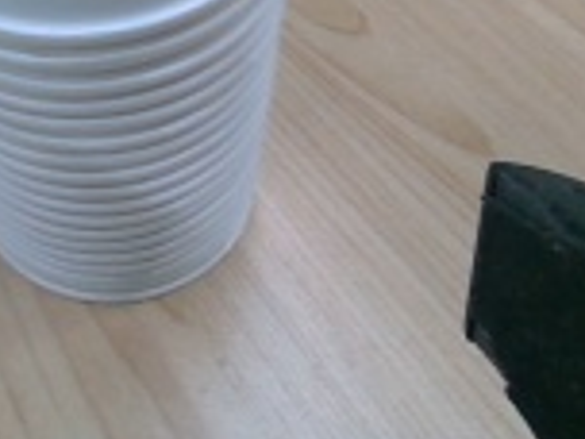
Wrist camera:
Of the point at (240, 155) and the point at (521, 86), the shallower in depth is the point at (240, 155).
Of the point at (479, 32) and the point at (440, 348), the shallower in depth is the point at (440, 348).
Of the point at (332, 71) and the point at (25, 136), the shallower in depth is the point at (25, 136).
Along the camera's viewing axis, the point at (5, 437) is seven inches out.
